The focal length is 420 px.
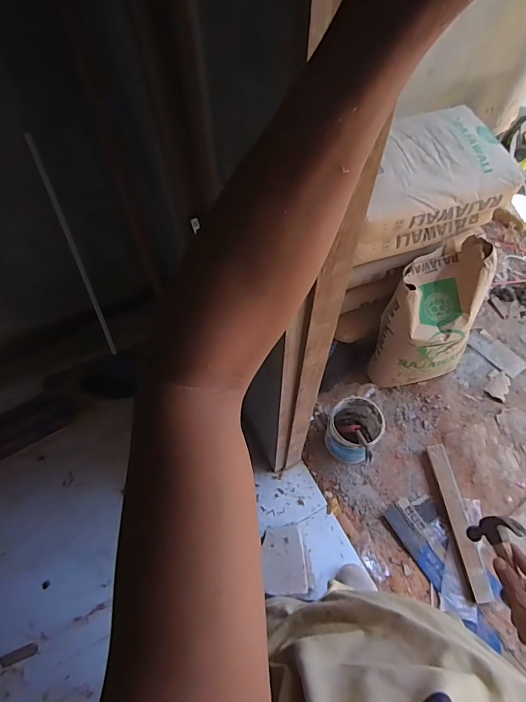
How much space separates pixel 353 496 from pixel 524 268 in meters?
1.408

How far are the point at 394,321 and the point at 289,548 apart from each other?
794 mm

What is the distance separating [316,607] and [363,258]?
1026mm

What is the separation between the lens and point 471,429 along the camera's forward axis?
154.8 cm

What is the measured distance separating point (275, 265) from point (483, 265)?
133.1cm

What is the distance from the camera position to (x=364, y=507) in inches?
57.12

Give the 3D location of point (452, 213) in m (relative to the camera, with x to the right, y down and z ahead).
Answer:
(0.559, -0.405, 1.233)

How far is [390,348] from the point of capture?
151.0 cm

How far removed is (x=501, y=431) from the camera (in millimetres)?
1545

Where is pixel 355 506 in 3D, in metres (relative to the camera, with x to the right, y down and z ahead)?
(0.322, 0.539, 1.454)

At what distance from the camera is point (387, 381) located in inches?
64.11

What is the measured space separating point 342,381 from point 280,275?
5.059 ft

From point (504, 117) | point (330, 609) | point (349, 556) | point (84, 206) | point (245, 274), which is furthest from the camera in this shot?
point (504, 117)

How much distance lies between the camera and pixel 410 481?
147.6cm

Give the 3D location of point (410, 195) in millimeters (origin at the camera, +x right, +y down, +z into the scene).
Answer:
(415, -435, 1171)

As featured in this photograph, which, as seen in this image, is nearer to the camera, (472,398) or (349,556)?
(349,556)

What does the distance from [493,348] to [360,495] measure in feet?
2.815

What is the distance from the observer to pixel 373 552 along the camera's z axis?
1374mm

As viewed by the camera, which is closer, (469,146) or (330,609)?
(330,609)

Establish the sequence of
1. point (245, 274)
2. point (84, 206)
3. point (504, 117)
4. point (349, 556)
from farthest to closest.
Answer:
point (504, 117) → point (349, 556) → point (84, 206) → point (245, 274)

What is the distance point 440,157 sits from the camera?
1.209m

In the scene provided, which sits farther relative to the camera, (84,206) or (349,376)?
(349,376)

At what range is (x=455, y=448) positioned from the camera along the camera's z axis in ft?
4.967
